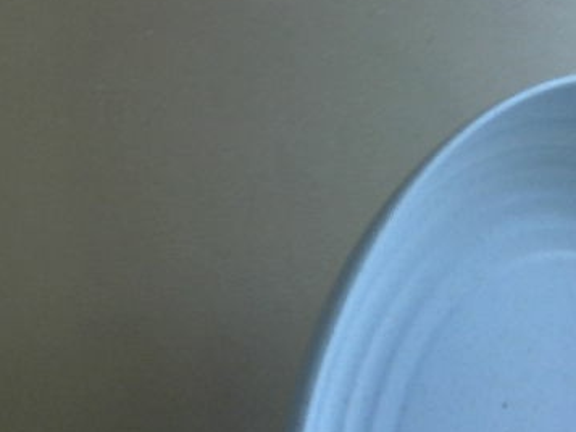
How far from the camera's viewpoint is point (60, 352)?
0.827 ft

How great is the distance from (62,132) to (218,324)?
90mm

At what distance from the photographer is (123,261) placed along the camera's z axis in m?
0.263

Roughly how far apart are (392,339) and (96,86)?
13.8 cm

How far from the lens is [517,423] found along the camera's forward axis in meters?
0.215

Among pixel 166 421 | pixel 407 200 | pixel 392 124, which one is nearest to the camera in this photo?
pixel 407 200

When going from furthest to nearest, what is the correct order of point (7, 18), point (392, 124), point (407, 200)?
point (392, 124) > point (7, 18) > point (407, 200)

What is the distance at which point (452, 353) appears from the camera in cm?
20.7

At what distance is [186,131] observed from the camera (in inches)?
10.87

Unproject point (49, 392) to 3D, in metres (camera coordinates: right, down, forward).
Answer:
(-0.080, 0.059, 0.250)

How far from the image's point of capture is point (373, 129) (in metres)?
0.315

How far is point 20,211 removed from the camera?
247 millimetres

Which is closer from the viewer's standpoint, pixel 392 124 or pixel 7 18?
pixel 7 18

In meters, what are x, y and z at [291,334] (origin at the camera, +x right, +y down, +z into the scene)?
(0.001, 0.045, 0.294)

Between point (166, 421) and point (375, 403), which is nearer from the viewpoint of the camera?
point (375, 403)

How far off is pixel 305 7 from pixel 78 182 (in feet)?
0.388

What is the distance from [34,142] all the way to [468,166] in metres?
0.143

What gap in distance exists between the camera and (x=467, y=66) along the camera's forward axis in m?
0.340

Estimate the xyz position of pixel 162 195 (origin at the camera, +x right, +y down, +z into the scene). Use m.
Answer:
(-0.046, -0.007, 0.271)

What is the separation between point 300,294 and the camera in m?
0.296

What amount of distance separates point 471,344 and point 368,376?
34mm

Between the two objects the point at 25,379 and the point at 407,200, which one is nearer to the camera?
the point at 407,200

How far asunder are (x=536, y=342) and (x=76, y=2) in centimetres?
18.6
